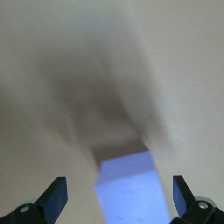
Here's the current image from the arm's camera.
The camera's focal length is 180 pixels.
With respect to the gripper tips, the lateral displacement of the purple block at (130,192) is 1 cm to the right.
